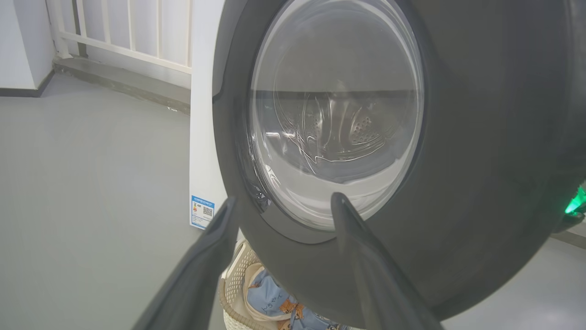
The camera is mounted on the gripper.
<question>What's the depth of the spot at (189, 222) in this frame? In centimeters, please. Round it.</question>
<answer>Roughly 71 cm</answer>
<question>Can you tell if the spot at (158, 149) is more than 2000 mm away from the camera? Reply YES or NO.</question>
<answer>NO</answer>
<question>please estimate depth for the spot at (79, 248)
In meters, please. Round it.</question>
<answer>Roughly 0.55 m</answer>
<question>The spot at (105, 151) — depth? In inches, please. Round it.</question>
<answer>Roughly 35 in</answer>
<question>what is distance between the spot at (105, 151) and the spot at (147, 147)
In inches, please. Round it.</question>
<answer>Roughly 6 in</answer>
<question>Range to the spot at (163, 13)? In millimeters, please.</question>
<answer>Roughly 1205 mm</answer>
